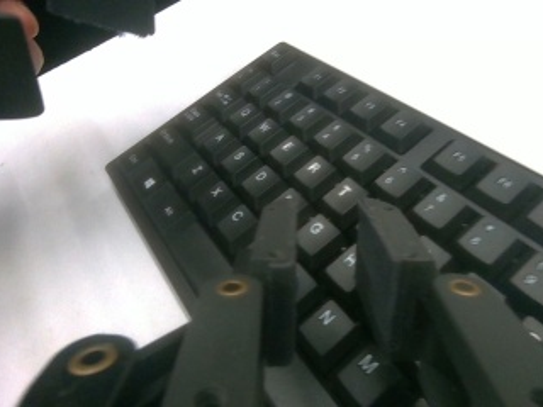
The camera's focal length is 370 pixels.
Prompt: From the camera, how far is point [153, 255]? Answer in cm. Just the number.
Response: 17.9

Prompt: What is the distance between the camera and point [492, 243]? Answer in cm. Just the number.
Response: 11.3

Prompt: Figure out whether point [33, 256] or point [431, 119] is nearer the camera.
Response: point [431, 119]

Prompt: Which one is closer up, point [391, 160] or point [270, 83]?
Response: point [391, 160]

